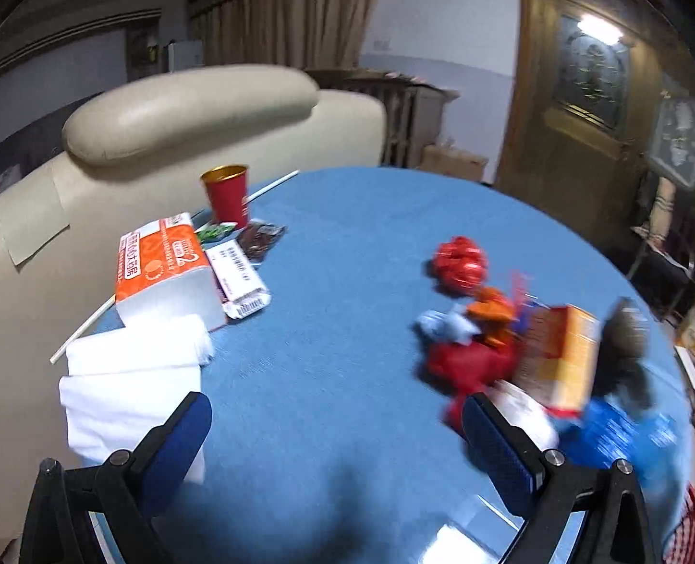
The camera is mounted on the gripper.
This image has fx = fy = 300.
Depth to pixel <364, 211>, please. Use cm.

45.9 cm

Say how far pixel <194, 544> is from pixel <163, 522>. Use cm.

2.7 cm

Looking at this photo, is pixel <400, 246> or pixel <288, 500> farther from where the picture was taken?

pixel <400, 246>

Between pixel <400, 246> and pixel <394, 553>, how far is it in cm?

33.6 cm

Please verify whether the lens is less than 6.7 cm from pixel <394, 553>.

no

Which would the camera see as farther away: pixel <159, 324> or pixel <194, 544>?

pixel <159, 324>

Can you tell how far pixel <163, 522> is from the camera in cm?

11.3 cm

